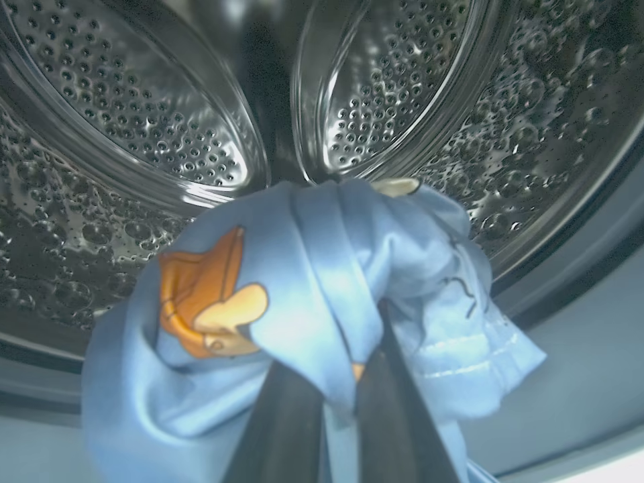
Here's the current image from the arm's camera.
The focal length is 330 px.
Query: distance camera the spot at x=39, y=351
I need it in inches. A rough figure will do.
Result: 7 in
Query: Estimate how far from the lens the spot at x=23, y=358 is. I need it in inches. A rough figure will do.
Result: 7 in
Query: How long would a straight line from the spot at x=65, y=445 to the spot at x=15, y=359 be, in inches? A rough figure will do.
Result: 2 in
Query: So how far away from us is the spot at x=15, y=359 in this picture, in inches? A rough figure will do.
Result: 7 in
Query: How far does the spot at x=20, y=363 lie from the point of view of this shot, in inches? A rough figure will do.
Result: 7 in
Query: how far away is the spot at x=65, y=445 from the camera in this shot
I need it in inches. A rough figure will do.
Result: 7 in
